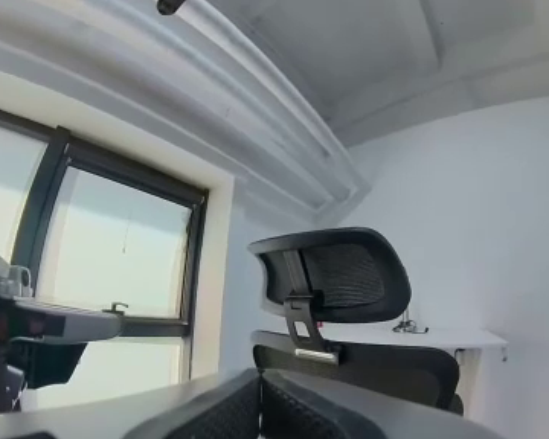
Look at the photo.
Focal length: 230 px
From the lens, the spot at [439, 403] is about 28.1cm away.
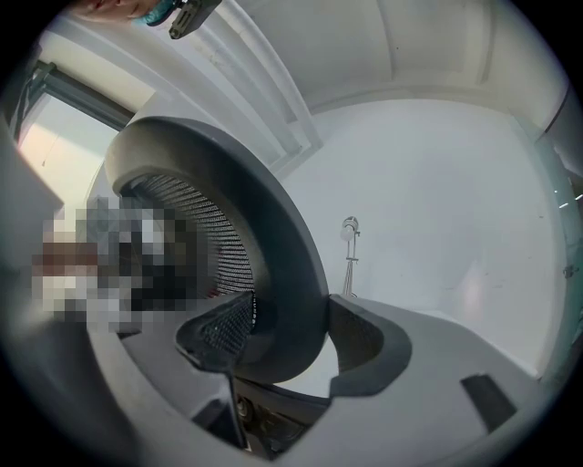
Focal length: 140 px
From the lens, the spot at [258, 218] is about 8.0cm away.
